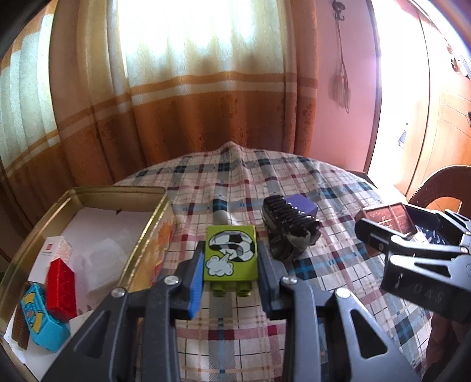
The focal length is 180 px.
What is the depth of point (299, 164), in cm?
30.4
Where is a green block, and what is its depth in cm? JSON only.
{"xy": [231, 246], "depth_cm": 10.6}
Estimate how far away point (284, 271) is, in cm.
8.8
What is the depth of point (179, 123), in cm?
53.4
